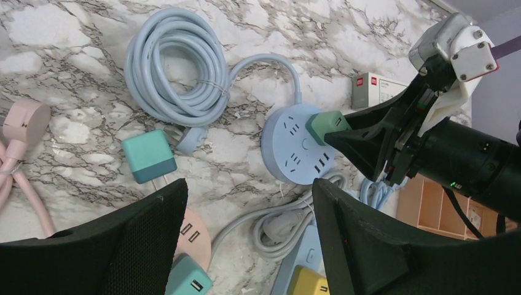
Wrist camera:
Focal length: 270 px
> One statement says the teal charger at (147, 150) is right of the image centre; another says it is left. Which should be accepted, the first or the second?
the second
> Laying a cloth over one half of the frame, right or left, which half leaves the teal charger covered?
left
